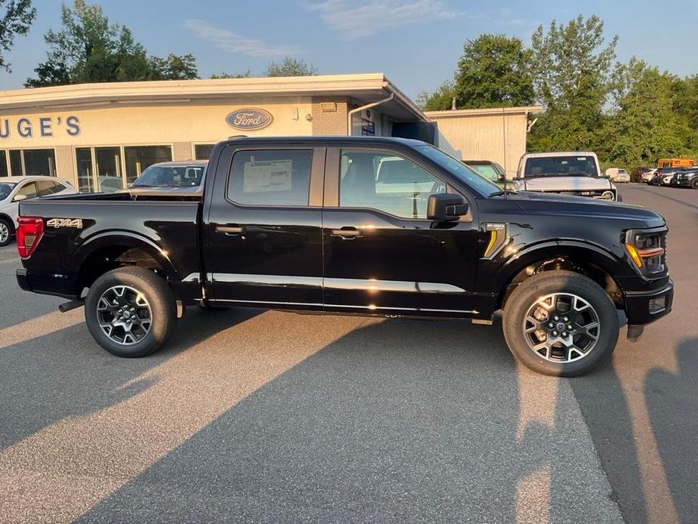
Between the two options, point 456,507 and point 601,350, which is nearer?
point 456,507

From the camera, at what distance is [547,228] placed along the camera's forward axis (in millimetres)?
4262

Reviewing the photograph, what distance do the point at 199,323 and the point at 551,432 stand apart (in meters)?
3.98

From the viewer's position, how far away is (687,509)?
2.67 metres

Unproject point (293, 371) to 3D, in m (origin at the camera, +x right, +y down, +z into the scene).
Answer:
(-0.46, 0.91, 4.55)

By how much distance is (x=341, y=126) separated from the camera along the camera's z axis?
15.7 metres

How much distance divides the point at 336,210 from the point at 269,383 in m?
1.51

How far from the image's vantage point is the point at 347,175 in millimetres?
4656

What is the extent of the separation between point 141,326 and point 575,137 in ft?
195

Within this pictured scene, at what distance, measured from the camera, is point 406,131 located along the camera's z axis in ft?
78.0

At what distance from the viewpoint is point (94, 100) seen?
55.8 feet

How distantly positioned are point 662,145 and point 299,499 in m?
63.2

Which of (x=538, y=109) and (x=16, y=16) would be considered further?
(x=16, y=16)

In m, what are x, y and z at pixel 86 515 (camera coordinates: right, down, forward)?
(-1.29, 1.24, 2.69)

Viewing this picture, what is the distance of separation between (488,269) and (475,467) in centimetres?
177

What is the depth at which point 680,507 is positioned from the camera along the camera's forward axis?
2.69 meters

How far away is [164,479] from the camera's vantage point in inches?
118

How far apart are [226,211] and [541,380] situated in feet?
9.73

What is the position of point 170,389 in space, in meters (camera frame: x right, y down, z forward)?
(-1.39, 0.99, 4.26)

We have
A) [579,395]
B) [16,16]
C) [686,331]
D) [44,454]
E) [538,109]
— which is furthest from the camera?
[16,16]

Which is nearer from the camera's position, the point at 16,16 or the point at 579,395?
the point at 579,395

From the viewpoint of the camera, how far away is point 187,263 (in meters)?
4.88

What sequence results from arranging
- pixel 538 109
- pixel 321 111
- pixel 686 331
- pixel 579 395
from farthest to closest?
pixel 538 109
pixel 321 111
pixel 686 331
pixel 579 395
